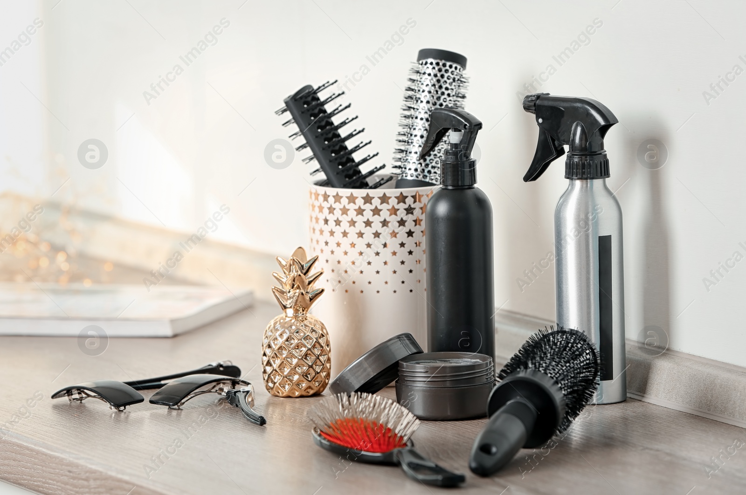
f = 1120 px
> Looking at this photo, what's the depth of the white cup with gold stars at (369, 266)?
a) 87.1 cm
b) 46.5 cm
a
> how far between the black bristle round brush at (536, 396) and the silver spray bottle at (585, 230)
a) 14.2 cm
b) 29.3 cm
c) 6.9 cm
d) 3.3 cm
a
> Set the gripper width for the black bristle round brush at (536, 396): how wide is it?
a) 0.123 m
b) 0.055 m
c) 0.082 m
b
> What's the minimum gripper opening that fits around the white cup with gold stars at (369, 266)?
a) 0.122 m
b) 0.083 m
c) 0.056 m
b
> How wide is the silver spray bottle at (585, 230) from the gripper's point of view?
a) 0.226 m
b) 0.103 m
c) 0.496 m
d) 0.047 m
d
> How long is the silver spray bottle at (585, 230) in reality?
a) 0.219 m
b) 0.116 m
a
